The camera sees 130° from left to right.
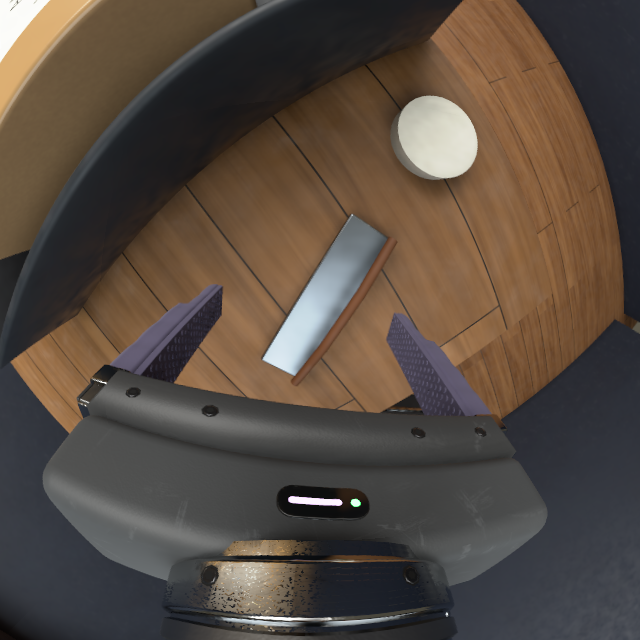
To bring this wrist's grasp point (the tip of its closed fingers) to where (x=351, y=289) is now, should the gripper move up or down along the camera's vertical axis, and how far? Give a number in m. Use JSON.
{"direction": "up", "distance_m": 0.032}

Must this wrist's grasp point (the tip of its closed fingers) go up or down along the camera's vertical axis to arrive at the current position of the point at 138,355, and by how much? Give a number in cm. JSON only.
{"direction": "down", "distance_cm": 1.9}

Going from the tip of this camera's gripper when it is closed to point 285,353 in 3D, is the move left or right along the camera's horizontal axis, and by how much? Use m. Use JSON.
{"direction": "left", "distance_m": 0.036}

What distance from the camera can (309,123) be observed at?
26.3 centimetres

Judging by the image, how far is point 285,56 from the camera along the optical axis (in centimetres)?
14.4

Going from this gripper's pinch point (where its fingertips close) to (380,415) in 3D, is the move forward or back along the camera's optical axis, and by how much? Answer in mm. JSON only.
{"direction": "back", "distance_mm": 129}

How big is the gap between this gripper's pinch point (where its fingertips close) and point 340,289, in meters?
0.133

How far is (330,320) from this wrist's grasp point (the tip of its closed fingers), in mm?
142

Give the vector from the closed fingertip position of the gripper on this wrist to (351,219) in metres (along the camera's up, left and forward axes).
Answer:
(0.108, -0.045, 0.093)

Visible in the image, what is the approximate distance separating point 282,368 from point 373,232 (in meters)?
0.210

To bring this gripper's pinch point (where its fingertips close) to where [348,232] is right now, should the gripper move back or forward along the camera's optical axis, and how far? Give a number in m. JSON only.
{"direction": "forward", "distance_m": 0.099}

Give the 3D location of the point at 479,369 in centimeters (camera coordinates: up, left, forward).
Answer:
(-27.0, -87.1, 135.2)

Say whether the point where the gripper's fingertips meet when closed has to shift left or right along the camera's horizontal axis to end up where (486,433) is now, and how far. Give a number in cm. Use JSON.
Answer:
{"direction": "right", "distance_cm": 6.4}

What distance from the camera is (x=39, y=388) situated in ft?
1.301

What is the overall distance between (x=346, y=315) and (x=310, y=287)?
0.056 metres

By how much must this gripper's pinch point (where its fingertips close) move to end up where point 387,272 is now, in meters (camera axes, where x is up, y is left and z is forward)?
(0.053, -0.092, 0.127)

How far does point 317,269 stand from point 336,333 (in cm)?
7.7

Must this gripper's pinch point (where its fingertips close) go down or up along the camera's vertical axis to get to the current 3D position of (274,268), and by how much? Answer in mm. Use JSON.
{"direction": "up", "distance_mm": 57}

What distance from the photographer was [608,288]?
1191 mm

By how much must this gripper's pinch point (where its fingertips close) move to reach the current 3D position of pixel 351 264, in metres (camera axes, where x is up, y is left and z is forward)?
(0.060, -0.046, 0.114)
